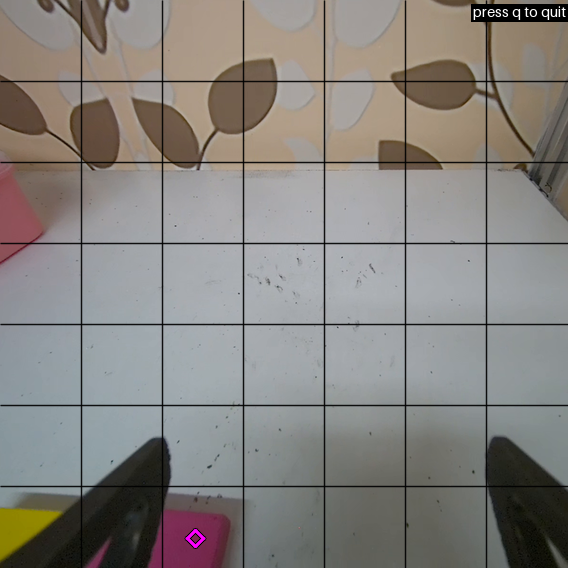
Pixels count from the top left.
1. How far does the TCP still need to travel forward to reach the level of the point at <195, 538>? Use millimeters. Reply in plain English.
Along where the gripper points, the separation between its tips and the point at <195, 538> is 22 millimetres.
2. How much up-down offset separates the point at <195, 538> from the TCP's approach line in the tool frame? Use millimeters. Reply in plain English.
The vertical component of the point at <195, 538>'s offset from the gripper axis, in the wrist image, is 86 millimetres down.
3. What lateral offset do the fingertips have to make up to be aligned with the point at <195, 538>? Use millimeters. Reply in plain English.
Seen from the wrist camera, the point at <195, 538> is offset from the fingertips by 62 millimetres to the left.
